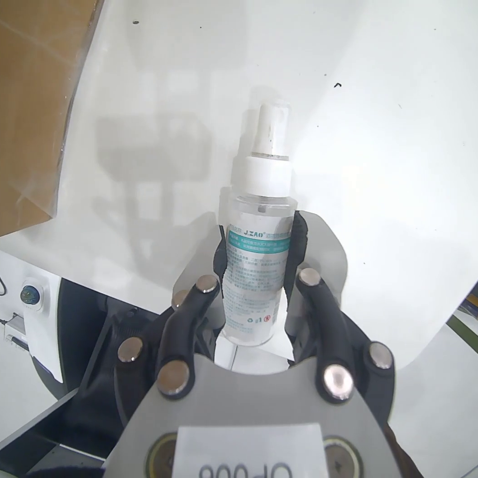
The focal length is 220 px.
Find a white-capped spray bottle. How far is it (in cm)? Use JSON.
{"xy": [261, 208], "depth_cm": 10.6}
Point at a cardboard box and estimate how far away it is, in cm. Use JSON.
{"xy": [34, 45], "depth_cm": 9.5}
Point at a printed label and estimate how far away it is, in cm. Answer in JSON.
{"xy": [257, 241], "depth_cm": 11.0}
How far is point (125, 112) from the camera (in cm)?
13.4
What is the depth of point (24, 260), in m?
0.17
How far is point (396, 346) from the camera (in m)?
0.18
